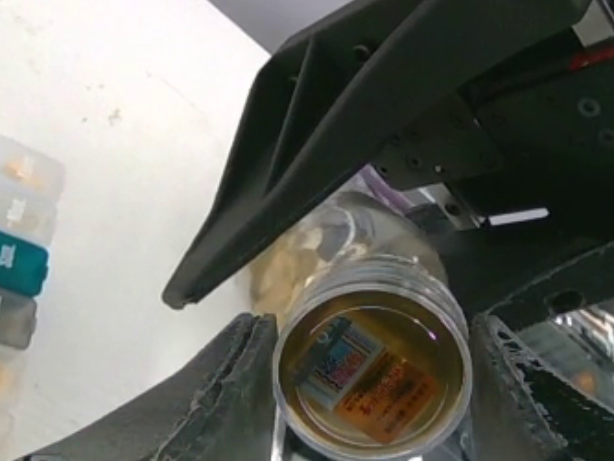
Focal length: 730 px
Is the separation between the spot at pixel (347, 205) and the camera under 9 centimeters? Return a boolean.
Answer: False
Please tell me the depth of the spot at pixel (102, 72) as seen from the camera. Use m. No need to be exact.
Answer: 0.49 meters
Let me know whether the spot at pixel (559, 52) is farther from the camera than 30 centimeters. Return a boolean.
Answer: False
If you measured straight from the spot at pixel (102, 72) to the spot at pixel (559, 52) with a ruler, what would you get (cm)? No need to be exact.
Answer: 38 centimeters
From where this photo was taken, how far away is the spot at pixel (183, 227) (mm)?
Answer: 474 millimeters
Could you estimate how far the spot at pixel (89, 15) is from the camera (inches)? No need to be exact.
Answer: 20 inches
